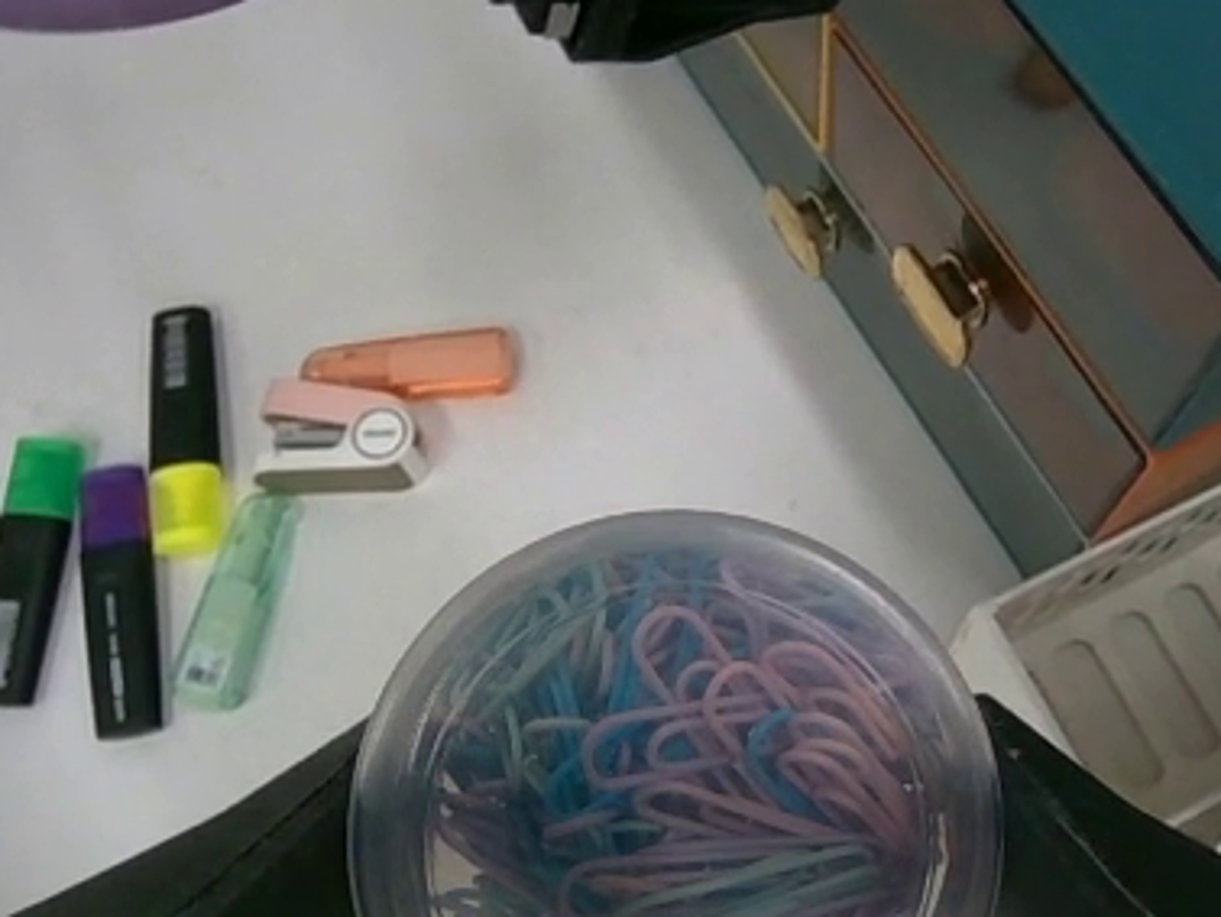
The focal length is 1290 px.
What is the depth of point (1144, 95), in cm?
26.9
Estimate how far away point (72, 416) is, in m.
0.515
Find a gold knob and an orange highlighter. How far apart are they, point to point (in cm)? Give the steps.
Gold knob: pixel (808, 221), depth ≈ 47.0 cm
Orange highlighter: pixel (425, 367), depth ≈ 50.3 cm
Difference across the image ≈ 15.6 cm
Depth difference = 50.3 − 47.0 = 3.3 cm
Straight-line distance = √(difference across the image² + depth difference²) = √(15.6² + 3.3²) = 15.9 cm
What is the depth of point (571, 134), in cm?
54.6
